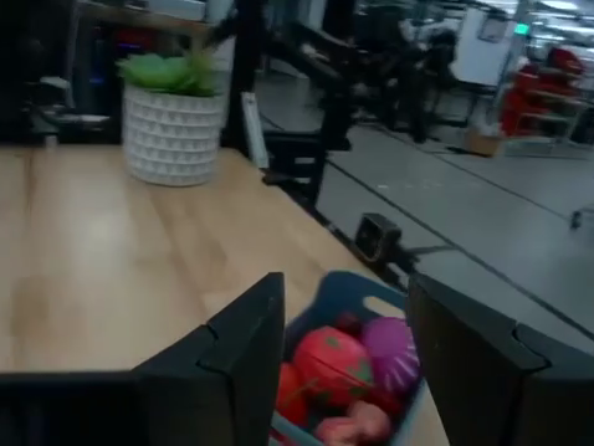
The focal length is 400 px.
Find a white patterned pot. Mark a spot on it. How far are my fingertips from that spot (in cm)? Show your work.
Where the fingertips would meet: at (348, 296), depth ~ 11.0 cm
White patterned pot: at (172, 122), depth ~ 51.9 cm
Forward = object depth - fingertip depth = 51.9 - 11.0 = 40.9 cm
Right of the fingertips ~ -19.0 cm
Down from the fingertips ~ -15.3 cm
Straight-line distance = sqrt(forward**2 + right**2 + down**2) = sqrt(40.9**2 + (-19.0)**2 + (-15.3)**2) = 47.6 cm
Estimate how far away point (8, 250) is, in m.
0.373
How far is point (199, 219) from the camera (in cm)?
50.0
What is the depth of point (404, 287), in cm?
43.6
